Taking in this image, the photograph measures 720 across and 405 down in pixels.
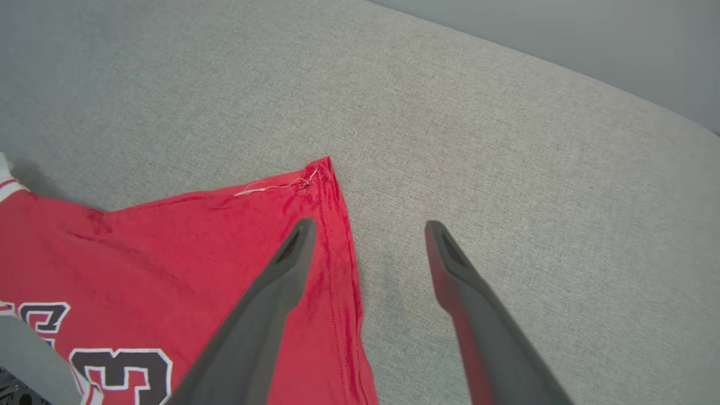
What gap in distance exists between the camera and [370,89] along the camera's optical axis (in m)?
0.268

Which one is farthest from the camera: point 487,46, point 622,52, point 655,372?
point 622,52

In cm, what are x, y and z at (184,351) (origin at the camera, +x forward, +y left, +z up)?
(20.4, 13.1, -11.4)

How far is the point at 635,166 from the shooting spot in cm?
25.0

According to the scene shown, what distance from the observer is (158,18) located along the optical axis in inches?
11.62

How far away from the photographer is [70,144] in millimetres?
261

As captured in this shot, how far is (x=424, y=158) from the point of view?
24.7cm

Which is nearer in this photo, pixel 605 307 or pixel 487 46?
pixel 605 307

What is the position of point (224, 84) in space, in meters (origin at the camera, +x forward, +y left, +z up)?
(0.268, 0.131, 0.113)

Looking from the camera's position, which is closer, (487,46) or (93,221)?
(93,221)

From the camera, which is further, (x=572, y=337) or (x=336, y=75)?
(x=336, y=75)

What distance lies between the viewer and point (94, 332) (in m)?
0.203

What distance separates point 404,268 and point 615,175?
21.4 centimetres

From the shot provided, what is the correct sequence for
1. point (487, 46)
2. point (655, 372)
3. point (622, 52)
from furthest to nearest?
point (622, 52), point (487, 46), point (655, 372)

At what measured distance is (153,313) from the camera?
0.212 meters

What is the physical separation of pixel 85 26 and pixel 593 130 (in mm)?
554

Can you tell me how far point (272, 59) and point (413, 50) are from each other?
0.144 m

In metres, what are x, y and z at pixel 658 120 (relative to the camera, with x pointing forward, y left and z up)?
(0.267, -0.308, 0.081)

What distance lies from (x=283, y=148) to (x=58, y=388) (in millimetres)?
300

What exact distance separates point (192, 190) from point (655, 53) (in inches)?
23.45

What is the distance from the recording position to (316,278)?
219mm

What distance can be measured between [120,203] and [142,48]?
6.66 inches

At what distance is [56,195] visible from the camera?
0.252m
